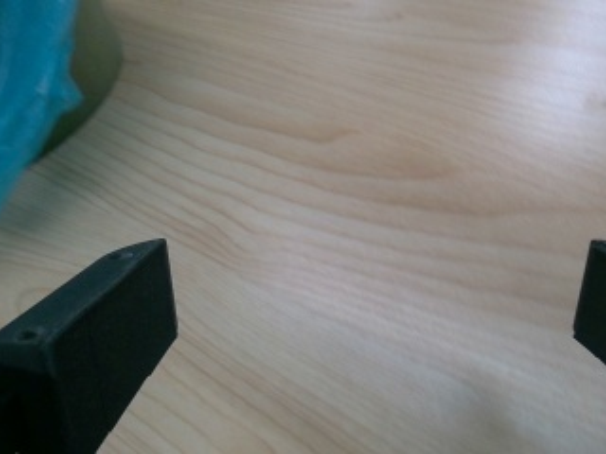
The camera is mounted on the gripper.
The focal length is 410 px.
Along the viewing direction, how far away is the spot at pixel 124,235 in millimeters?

approx. 180 millimeters

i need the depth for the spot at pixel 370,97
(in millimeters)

approx. 204 millimeters

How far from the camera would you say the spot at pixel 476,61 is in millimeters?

approx. 208 millimeters

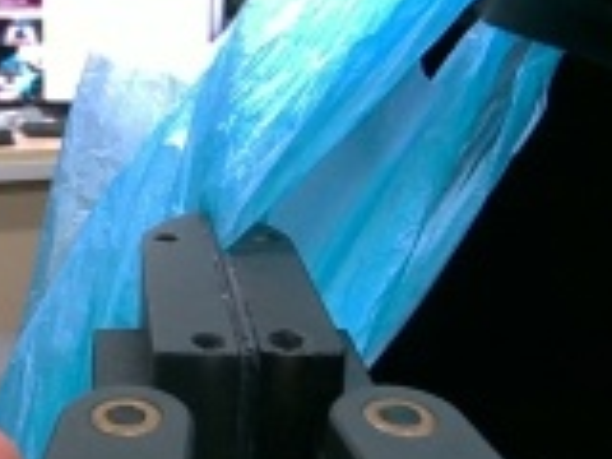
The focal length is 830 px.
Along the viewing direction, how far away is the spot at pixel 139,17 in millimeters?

approx. 2188 millimeters

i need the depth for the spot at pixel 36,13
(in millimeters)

approx. 2099 millimeters

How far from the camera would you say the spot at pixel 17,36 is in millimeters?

approx. 2097 millimeters

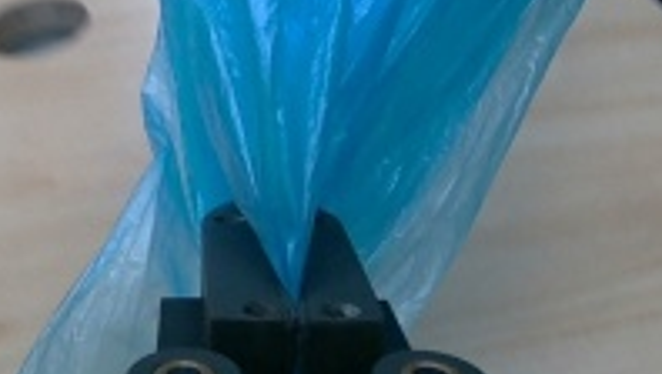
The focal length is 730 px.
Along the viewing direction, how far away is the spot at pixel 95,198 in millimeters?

approx. 228 millimeters

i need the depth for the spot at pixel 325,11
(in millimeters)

approx. 111 millimeters

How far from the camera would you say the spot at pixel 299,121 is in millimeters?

approx. 106 millimeters

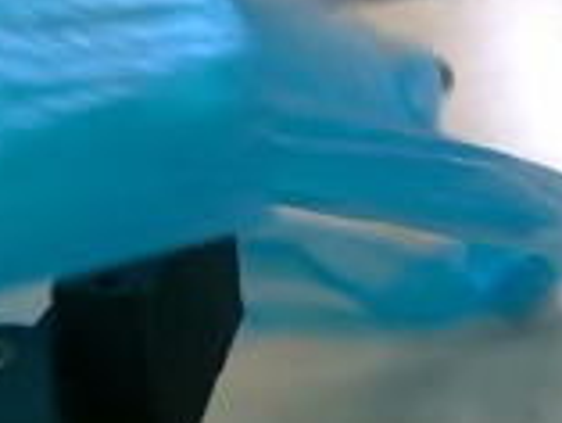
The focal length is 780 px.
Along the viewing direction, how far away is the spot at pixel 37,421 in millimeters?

approx. 64 millimeters

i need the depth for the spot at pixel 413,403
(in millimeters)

approx. 200 millimeters

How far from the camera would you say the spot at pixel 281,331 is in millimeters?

approx. 234 millimeters

